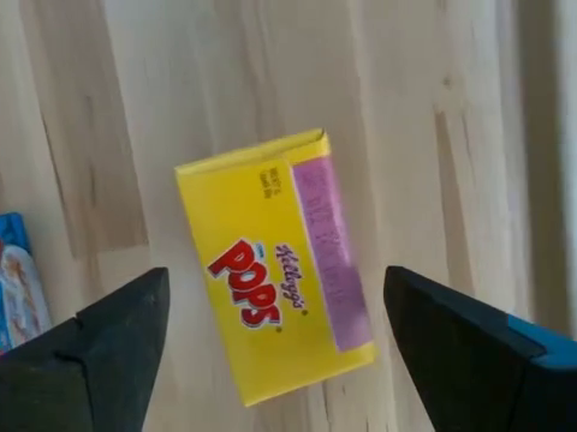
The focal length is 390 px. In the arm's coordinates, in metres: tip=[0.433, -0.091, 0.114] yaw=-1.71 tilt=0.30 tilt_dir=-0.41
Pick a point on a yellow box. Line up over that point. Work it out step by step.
Yellow box: at (259, 191)
Spot straight below the gripper: (283, 282)
Gap right in the image ≈ -0.008 m
Gap up in the image ≈ 0.026 m
Image right, in the arm's axes = (cos(yaw), sin(yaw)) = (cos(-1.71), sin(-1.71)) = (-0.139, -0.990)
Image up, in the arm's axes = (-sin(yaw), cos(yaw)) = (0.990, -0.139)
Move = gap right * image right + gap up * image up = -0.008 * (-0.139, -0.990) + 0.026 * (0.990, -0.139) = (0.027, 0.004) m
Goal = tip + move = (0.433, -0.091) + (0.027, 0.004) = (0.460, -0.087) m
Distance to move = sqrt(0.027^2 + 0.004^2) = 0.027 m
Lined up to begin with (within 0.02 m)? 0.027 >= 0.02, so no
